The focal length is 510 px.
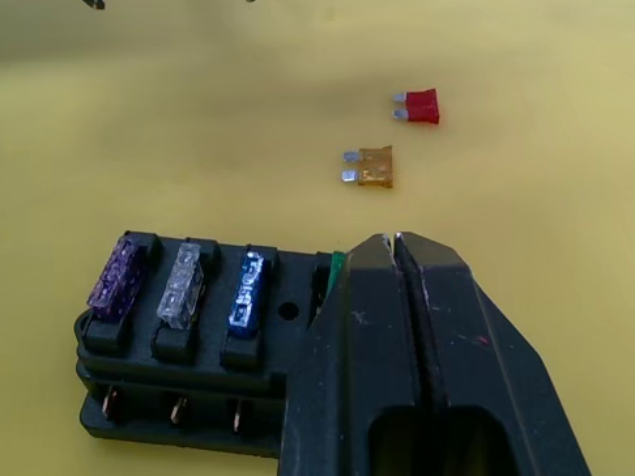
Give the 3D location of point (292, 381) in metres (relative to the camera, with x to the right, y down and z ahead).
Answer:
(-0.003, 0.017, 0.064)

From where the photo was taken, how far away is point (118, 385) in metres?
0.120

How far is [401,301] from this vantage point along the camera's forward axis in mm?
72

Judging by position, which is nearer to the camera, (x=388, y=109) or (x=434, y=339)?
(x=434, y=339)

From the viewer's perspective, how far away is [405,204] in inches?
7.12

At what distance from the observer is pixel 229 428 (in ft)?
0.412

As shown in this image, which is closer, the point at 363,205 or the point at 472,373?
the point at 472,373

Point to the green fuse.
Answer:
[335,270]

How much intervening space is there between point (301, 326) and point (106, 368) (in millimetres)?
44

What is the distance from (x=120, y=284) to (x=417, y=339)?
0.077 m

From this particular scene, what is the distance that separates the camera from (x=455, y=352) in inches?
2.51

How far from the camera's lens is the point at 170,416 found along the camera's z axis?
0.410 ft

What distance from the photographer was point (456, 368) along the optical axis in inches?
2.43

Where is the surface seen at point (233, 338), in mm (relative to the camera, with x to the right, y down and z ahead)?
(-18, 21, 113)

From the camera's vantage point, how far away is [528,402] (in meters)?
0.061

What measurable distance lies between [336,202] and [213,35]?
0.376 feet

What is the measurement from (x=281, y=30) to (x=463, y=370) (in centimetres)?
21.8
